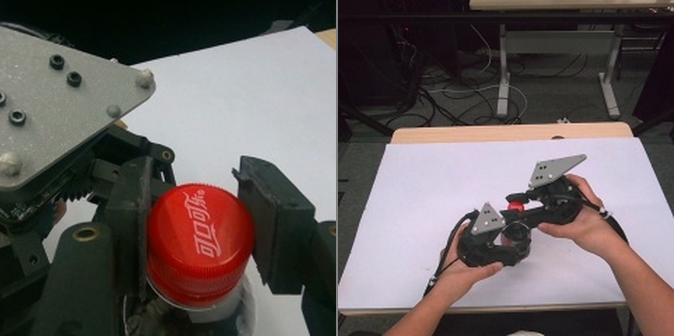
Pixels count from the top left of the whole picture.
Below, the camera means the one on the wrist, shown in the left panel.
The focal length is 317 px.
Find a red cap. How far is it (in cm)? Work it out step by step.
Position in the image: (198, 233)
Endpoints: (200, 183), (200, 307)
Apparent span = 307 − 183 = 124 px
Actual span ≈ 3.8 cm
Depth = focal length × actual span / apparent span = 317 × 3.8 / 124 = 9.7 cm
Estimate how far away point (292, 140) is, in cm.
38.7
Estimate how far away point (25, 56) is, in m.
0.091
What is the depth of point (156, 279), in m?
0.094
